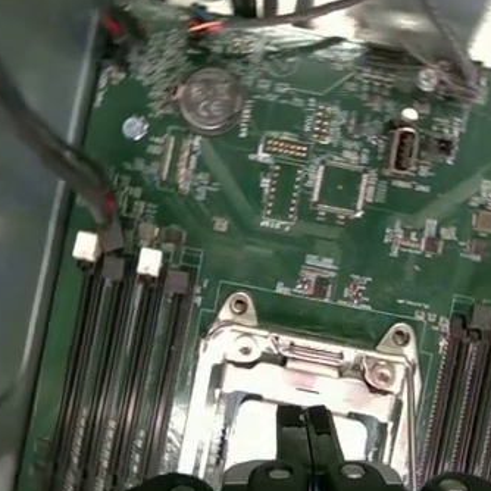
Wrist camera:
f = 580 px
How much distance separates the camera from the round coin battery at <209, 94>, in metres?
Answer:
0.192 metres.
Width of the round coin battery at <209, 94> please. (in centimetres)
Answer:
2.2 centimetres.
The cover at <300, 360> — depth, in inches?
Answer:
7.5 inches.
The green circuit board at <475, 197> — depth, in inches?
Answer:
7.8 inches.
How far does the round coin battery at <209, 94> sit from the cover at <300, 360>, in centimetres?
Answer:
9.3 centimetres.
